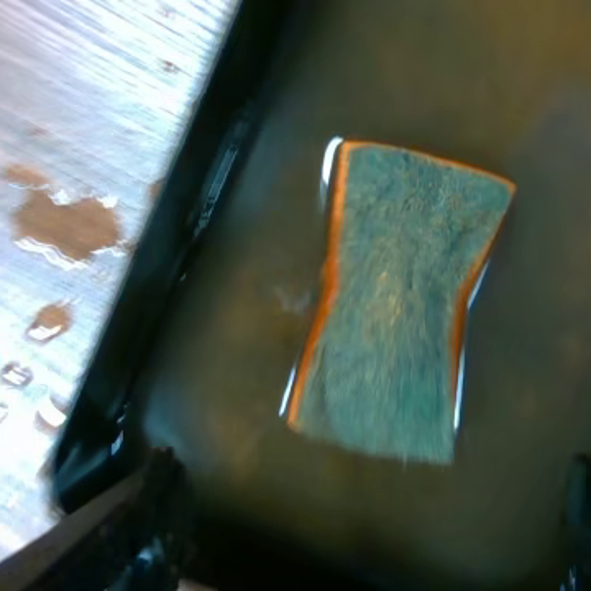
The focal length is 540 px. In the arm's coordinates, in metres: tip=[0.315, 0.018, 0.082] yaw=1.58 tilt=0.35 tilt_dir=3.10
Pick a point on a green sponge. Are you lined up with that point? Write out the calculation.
Green sponge: pixel (417, 207)
Where the gripper would land: (369, 381)
Error right in the picture ≈ 0.013 m
Error up in the picture ≈ 0.053 m
Picture right, in the arm's axes = (cos(yaw), sin(yaw)) = (cos(1.58), sin(1.58)) = (-0.009, 1.000)
Picture up, in the arm's axes = (-sin(yaw), cos(yaw)) = (-1.000, -0.009)
Move = error right · picture right + error up · picture up = 0.013 · (-0.009, 1.000) + 0.053 · (-1.000, -0.009) = (-0.053, 0.013) m
Goal = tip + move = (0.315, 0.018) + (-0.053, 0.013) = (0.262, 0.031) m
Length of the move = √((-0.053)² + 0.013²) = 0.055 m
Lined up (within 0.02 m)? 0.055 ≥ 0.02, so no
